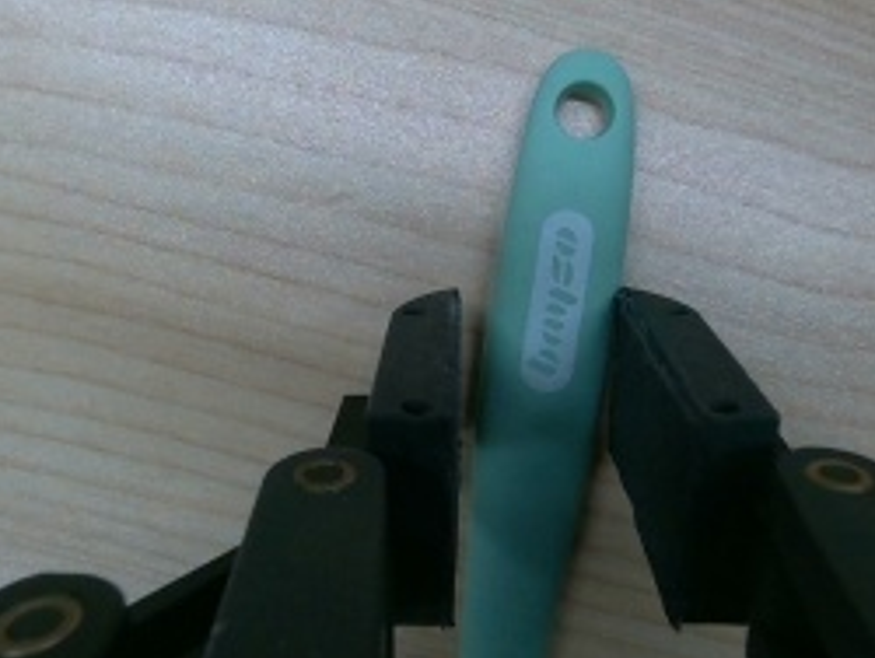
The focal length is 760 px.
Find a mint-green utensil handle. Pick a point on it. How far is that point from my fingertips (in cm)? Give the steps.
Where the fingertips would meet: at (534, 348), depth: about 11.2 cm
Mint-green utensil handle: at (547, 393), depth: about 8.8 cm
Forward = object depth - fingertip depth = 8.8 - 11.2 = -2.4 cm
Right of the fingertips: about 0.0 cm
Down from the fingertips: about 0.4 cm
Total distance = sqrt(forward^2 + right^2 + down^2) = sqrt((-2.4)^2 + 0.0^2 + 0.4^2) = 2.4 cm
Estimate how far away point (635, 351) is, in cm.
8.4
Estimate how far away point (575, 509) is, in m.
0.102
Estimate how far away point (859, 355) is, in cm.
11.2
